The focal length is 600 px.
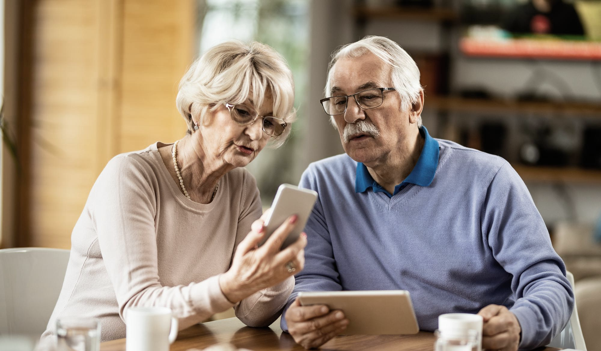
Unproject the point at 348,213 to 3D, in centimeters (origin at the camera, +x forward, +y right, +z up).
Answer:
(172, 14, -11)

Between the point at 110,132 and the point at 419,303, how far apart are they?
3.04 metres

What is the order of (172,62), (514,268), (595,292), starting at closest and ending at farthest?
(514,268) < (595,292) < (172,62)

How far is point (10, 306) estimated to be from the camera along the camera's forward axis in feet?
5.20

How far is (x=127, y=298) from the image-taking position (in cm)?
126

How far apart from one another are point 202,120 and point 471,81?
3363 mm

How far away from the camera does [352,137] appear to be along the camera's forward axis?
170 cm

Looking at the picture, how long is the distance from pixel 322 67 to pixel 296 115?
290cm

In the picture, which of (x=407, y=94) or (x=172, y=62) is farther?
(x=172, y=62)

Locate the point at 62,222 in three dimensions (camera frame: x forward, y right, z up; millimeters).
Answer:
(4203, -1660, -326)

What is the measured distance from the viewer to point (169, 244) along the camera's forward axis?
146 centimetres

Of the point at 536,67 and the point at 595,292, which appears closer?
the point at 595,292

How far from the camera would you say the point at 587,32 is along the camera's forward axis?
422cm

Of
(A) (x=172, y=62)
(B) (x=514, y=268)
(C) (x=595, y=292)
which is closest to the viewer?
(B) (x=514, y=268)

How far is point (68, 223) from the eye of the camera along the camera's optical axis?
420 centimetres

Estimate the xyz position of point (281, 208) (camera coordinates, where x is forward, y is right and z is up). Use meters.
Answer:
(1.17, -0.04, -0.06)

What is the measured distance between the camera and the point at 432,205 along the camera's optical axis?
5.36ft

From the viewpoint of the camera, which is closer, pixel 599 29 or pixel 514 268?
pixel 514 268

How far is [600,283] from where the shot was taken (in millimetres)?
2078

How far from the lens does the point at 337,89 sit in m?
1.71

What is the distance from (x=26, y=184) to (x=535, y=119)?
3.64 meters

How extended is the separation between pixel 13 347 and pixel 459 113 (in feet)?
11.7

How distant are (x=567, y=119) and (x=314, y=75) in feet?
6.02
